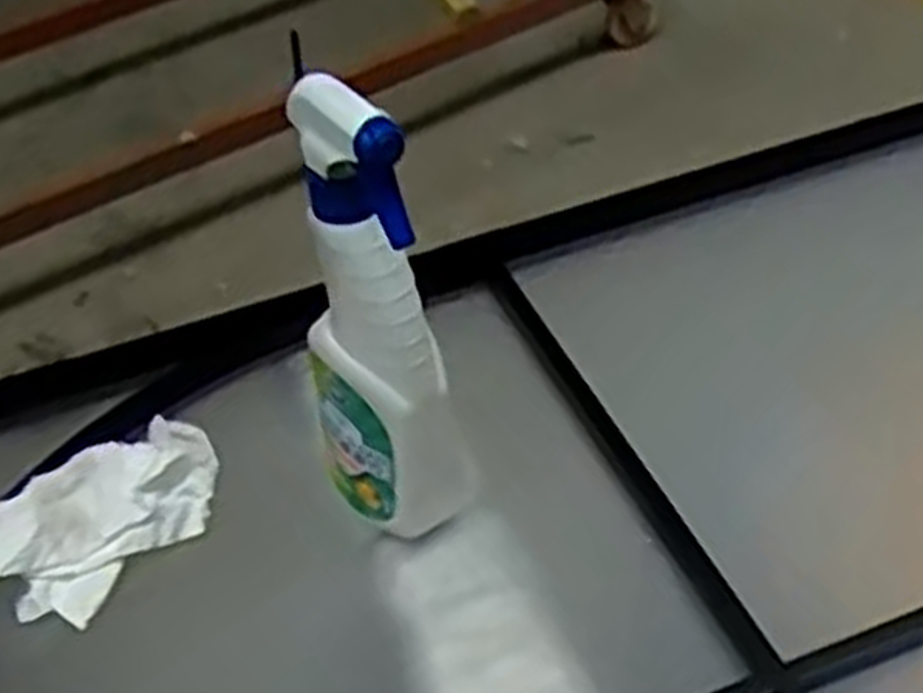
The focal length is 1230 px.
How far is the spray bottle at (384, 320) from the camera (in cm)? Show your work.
Edge pixels: (295, 30), (400, 538)
Real size ≈ 25.9 cm
Size in pixels = √((400 − 295)² + (538 − 30)²) = 519 px
Depth = focal length × real size ÷ size in pixels = 1230 × 25.9 ÷ 519 = 61.4 cm
